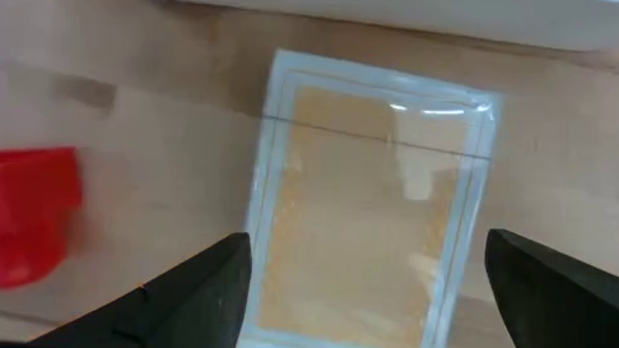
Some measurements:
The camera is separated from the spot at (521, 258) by 0.09 m.
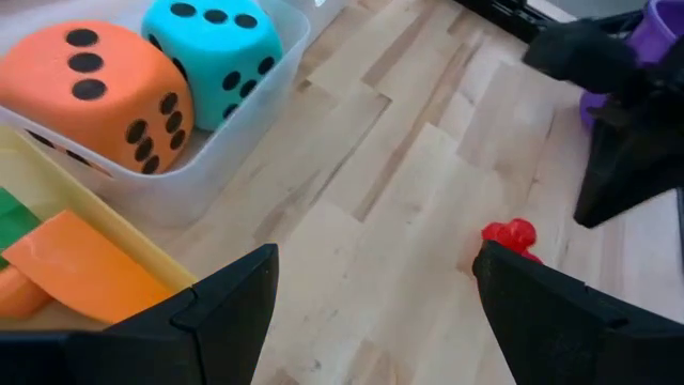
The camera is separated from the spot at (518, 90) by 0.46 m.
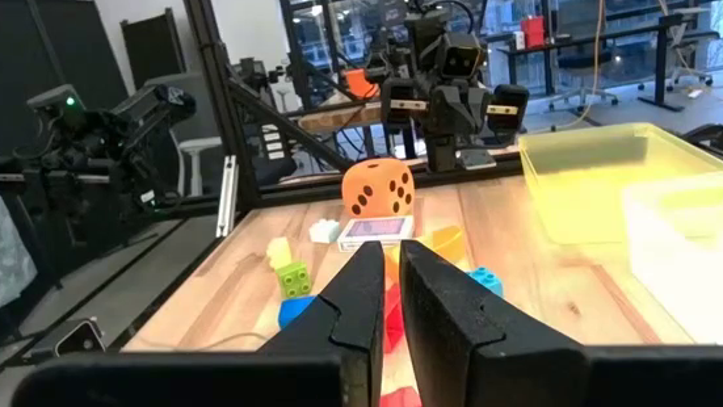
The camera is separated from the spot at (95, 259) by 3.51 m.
